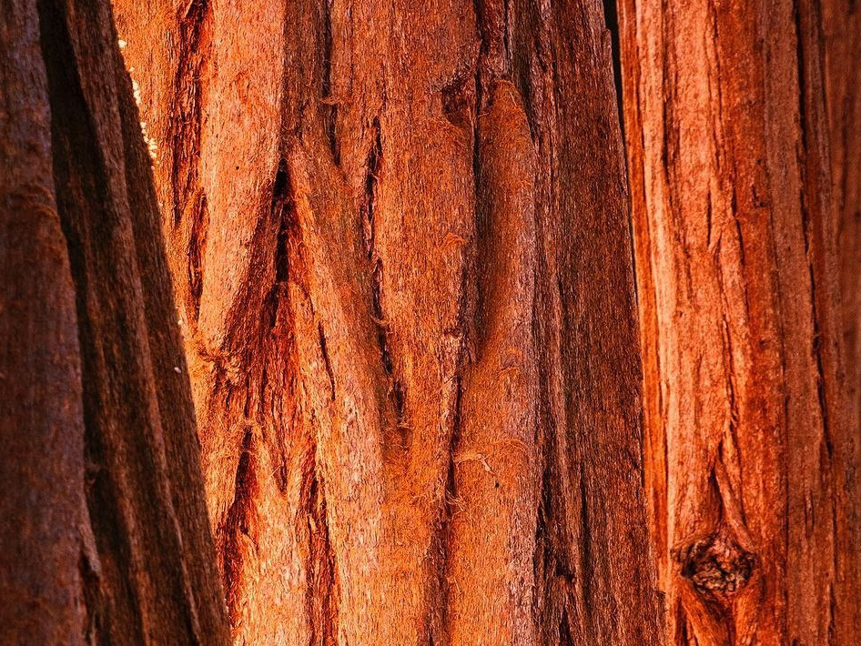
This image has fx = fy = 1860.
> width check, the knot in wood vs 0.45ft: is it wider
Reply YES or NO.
NO
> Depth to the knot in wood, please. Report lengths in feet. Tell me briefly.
Maybe 7.9ft.
